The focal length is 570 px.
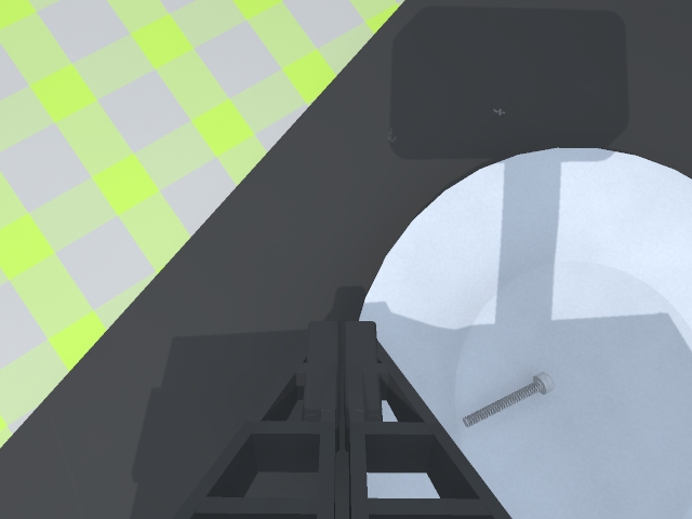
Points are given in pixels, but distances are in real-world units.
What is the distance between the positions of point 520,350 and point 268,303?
0.244 feet

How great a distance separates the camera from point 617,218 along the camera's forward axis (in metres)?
0.172

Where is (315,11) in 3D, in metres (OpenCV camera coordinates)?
(-0.010, -0.079, 0.180)

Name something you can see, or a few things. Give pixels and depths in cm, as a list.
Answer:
- bolt (528,390): 16.0 cm
- plate (612,334): 17.2 cm

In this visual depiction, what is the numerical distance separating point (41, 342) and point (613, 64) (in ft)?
0.652

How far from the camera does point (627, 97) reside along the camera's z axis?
7.63 inches

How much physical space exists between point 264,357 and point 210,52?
0.093 m

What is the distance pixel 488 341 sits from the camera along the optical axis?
0.165 m

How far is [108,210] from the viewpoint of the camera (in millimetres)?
157

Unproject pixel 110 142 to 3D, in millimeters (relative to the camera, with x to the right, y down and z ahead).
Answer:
(-67, -34, 161)

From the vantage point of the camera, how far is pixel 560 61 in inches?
7.55

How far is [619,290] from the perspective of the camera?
0.175 metres

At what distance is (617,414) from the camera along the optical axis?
16.7 centimetres

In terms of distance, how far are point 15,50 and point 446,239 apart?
134 mm

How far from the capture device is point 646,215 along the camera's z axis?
173 mm
